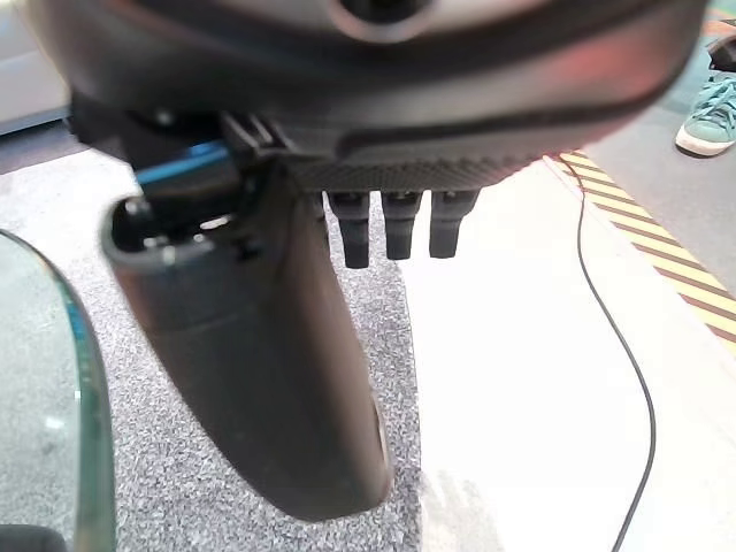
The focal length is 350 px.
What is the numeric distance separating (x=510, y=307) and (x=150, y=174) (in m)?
0.46

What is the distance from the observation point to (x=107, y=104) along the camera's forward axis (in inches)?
1.98

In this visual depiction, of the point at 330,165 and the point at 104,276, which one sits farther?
the point at 104,276

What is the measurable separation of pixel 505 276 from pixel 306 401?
1.540 feet

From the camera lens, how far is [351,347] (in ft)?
0.25

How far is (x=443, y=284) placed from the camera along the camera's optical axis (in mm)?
485

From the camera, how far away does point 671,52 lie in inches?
1.90

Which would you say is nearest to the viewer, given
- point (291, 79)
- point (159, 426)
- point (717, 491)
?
point (291, 79)

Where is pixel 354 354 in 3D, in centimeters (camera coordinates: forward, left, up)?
(7.9, 0.3, -1.5)

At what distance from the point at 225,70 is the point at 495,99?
37 millimetres

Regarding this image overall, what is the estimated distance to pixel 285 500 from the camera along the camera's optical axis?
3.01 inches

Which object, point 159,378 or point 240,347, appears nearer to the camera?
point 240,347

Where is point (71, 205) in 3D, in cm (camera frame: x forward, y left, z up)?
(73.8, 62.5, 17.7)

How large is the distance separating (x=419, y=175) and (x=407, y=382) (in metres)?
0.36

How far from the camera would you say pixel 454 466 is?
0.34 meters

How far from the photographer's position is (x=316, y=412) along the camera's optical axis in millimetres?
68

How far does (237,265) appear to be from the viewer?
0.05 m

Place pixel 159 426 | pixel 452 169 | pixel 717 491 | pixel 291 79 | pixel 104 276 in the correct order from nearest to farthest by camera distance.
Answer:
pixel 291 79, pixel 452 169, pixel 717 491, pixel 159 426, pixel 104 276

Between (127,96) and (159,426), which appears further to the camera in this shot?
(159,426)

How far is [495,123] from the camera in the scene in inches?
2.07

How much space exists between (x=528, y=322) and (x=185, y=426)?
0.44 m

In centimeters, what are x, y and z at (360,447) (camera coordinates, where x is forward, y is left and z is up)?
(7.9, 0.1, -3.6)
